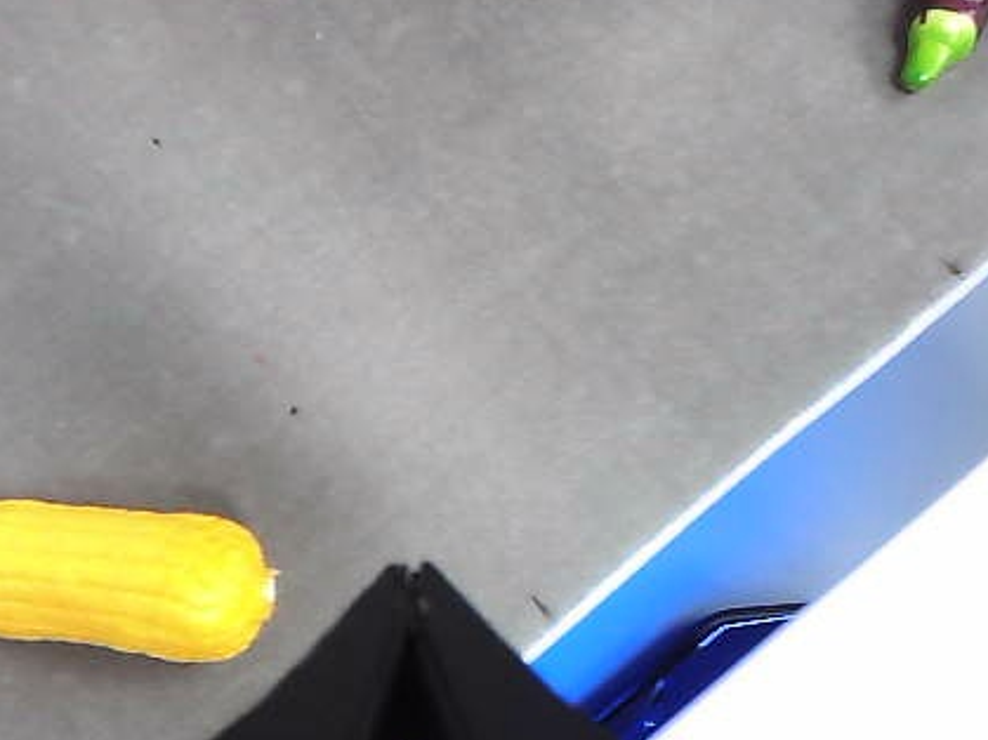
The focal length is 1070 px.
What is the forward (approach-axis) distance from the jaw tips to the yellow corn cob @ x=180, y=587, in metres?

About 0.185 m.

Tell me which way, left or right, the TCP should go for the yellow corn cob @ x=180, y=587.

Left.

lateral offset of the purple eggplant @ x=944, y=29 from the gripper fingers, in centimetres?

Right by 21.9 cm.

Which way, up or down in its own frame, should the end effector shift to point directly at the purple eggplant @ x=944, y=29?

Up.

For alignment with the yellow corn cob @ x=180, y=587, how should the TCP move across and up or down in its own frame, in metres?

Left by 0.072 m, then down by 0.106 m.

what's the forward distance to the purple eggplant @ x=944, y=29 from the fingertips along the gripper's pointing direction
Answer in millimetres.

About 361 mm.

